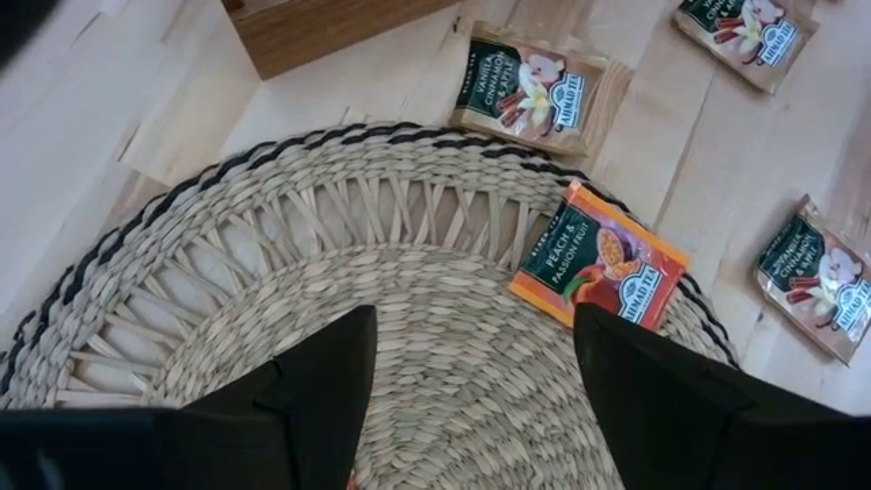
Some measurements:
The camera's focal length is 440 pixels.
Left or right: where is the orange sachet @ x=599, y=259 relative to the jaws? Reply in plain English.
The lateral correction needed for the orange sachet @ x=599, y=259 is to the right.

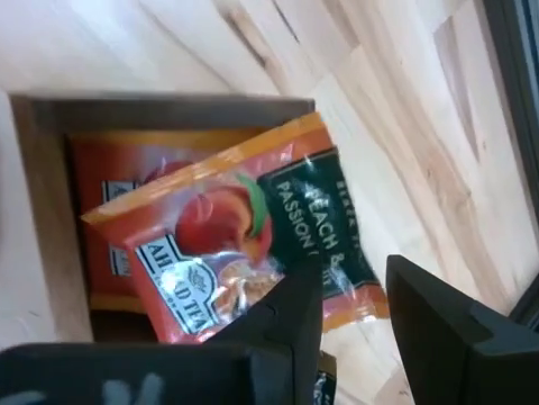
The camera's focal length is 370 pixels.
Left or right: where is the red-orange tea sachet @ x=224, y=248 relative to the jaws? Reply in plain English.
The lateral correction needed for the red-orange tea sachet @ x=224, y=248 is to the left.

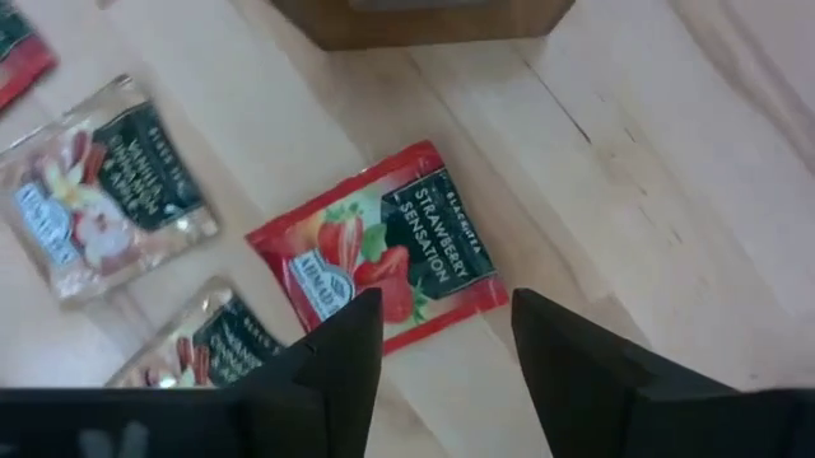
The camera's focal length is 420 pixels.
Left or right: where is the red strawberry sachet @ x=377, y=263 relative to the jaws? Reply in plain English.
The lateral correction needed for the red strawberry sachet @ x=377, y=263 is to the left.

